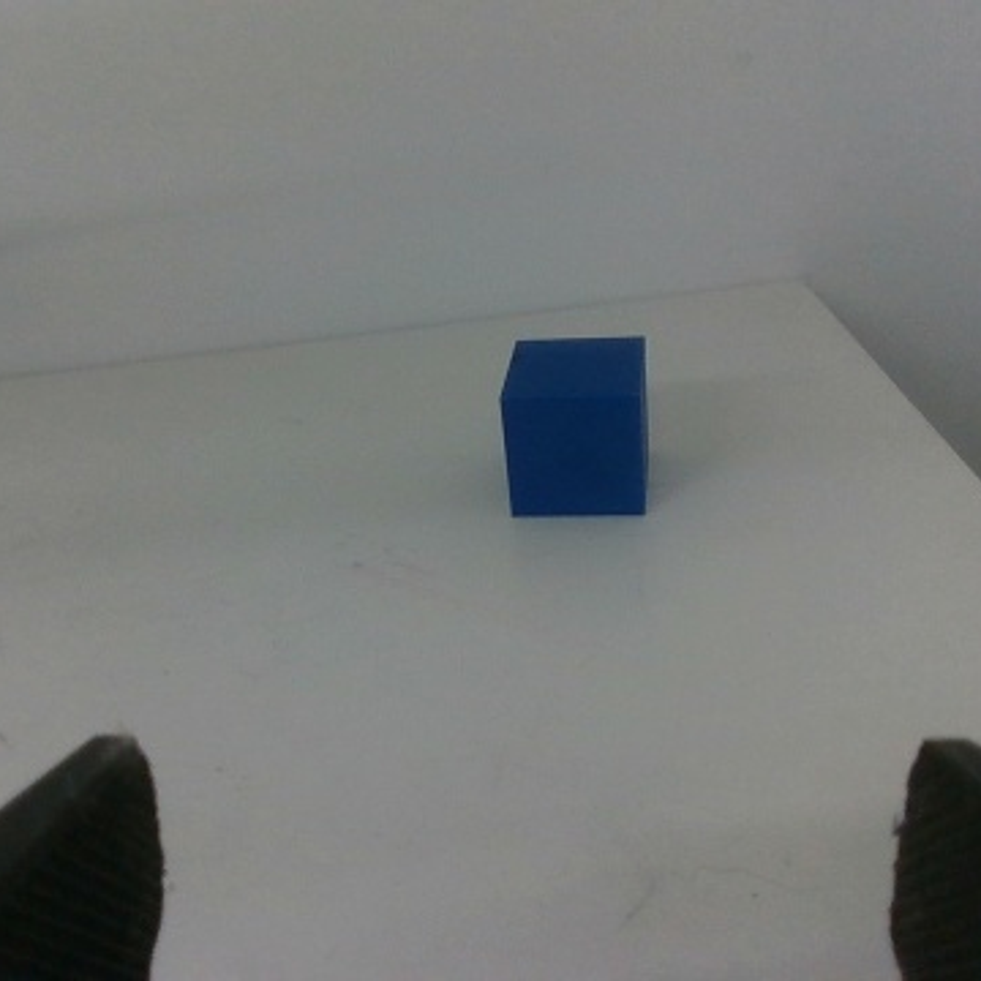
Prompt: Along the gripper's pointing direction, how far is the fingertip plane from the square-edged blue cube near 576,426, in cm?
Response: The square-edged blue cube near 576,426 is 31.3 cm ahead.

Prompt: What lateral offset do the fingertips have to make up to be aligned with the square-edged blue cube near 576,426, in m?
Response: Roughly 0.032 m to the right.

